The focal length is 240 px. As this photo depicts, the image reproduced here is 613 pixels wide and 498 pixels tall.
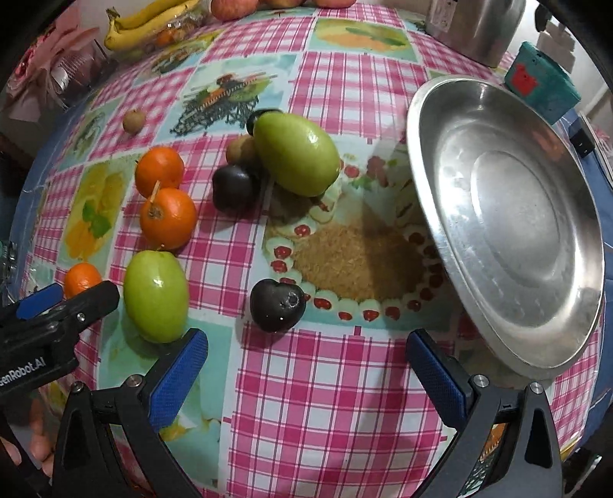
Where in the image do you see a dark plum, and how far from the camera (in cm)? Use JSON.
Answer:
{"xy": [277, 304], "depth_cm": 10.5}

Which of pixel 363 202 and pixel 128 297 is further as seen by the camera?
pixel 363 202

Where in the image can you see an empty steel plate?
(509,226)

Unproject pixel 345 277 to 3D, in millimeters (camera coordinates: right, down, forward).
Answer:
(21, 8, 124)

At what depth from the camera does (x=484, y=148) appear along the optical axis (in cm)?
13.1

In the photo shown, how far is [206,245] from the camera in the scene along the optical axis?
0.439 feet

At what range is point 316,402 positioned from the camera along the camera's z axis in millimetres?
110

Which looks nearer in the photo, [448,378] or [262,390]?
[448,378]

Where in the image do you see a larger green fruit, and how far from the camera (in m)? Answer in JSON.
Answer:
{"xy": [297, 153], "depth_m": 0.102}

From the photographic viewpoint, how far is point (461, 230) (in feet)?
0.40

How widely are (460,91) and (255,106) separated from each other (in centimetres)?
16.6

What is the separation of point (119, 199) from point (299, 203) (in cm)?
15.8

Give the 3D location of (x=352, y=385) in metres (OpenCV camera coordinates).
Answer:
(0.025, 0.065, 0.111)

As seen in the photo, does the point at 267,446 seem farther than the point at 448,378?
Yes

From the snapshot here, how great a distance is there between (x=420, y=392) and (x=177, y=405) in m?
0.12

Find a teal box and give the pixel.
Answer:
(541, 82)

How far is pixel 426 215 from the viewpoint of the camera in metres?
0.09

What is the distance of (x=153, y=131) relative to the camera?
0.527 ft

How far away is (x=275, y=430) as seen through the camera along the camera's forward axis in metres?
0.10

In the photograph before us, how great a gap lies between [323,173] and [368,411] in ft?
0.41

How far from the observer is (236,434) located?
0.345 feet
